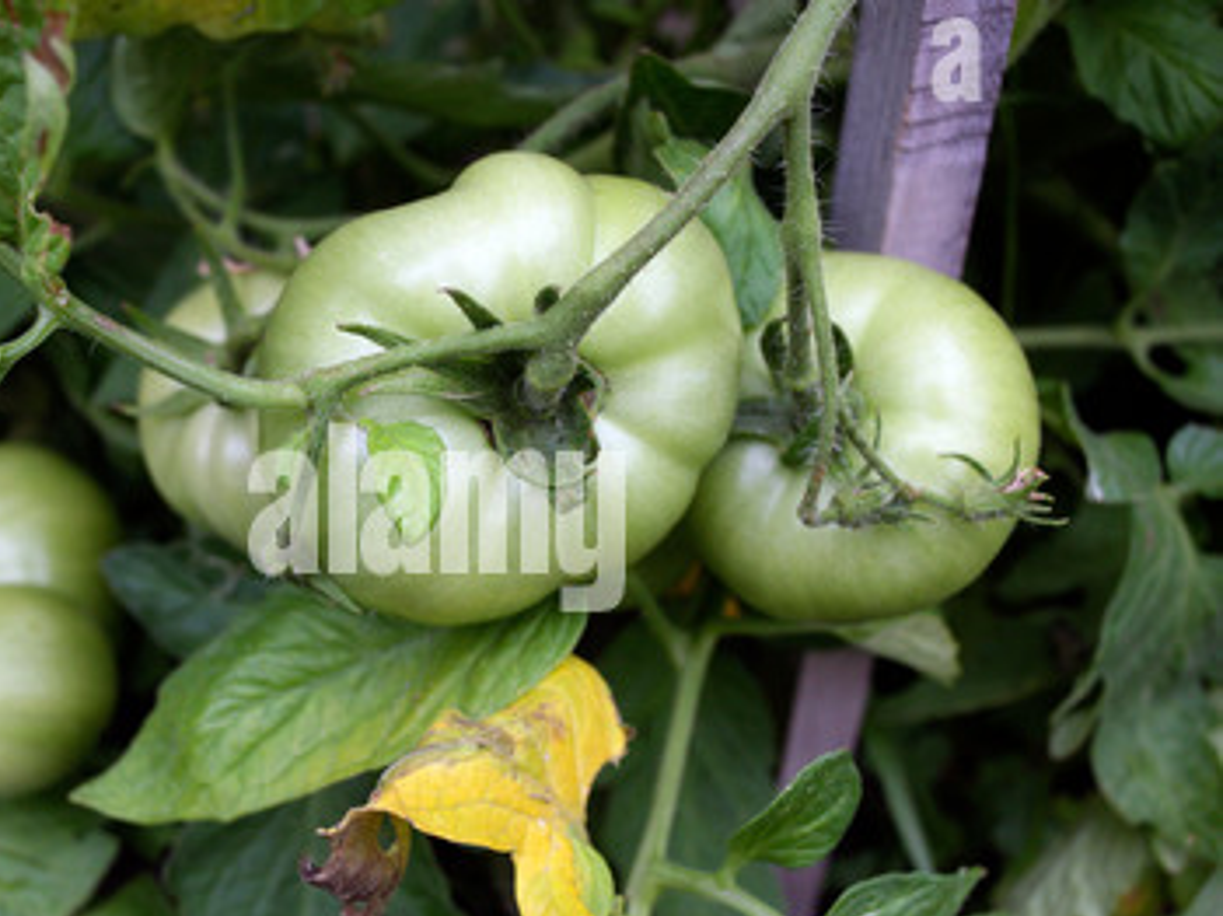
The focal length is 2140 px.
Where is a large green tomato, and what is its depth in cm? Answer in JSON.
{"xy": [473, 470], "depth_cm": 36.3}
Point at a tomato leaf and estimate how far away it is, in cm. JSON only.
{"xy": [312, 704], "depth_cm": 41.7}
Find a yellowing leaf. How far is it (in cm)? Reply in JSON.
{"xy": [508, 802], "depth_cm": 38.0}
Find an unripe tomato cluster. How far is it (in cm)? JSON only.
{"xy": [19, 613], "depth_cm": 48.5}
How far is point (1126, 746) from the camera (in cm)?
47.5
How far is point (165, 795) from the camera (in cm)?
41.7
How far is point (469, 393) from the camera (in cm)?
36.1
